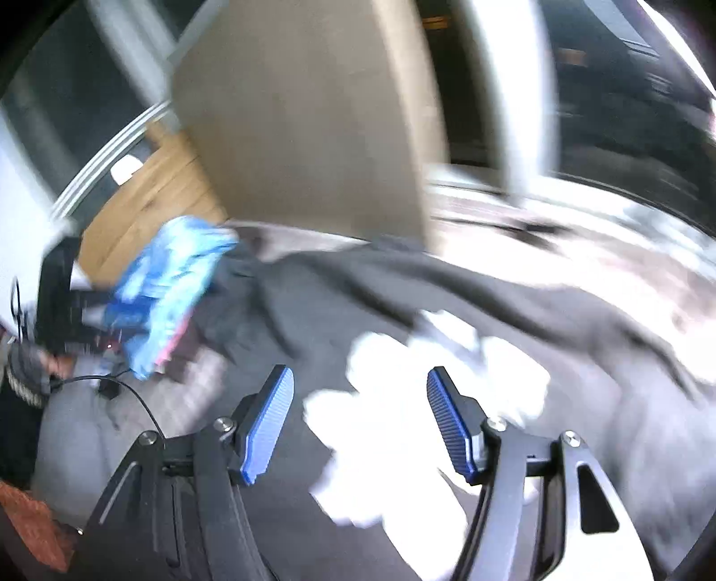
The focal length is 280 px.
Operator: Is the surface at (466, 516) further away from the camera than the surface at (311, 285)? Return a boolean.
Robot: False
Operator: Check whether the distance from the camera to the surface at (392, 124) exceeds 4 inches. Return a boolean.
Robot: True
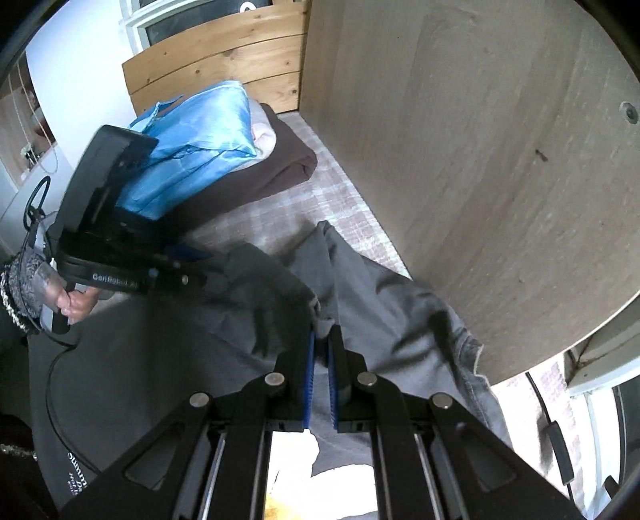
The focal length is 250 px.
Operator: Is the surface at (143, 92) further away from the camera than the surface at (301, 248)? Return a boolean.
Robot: True
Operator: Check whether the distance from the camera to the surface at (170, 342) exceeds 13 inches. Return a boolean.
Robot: False
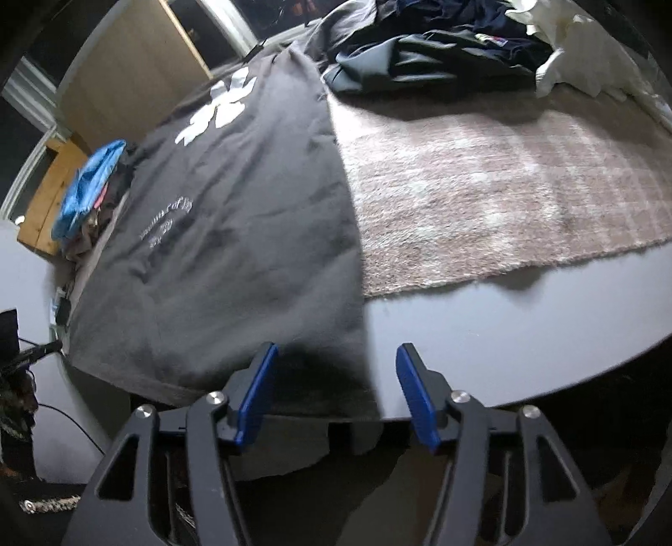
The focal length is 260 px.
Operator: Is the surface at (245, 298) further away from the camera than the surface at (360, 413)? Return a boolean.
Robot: True
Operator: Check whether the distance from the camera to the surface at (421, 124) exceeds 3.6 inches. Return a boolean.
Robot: True
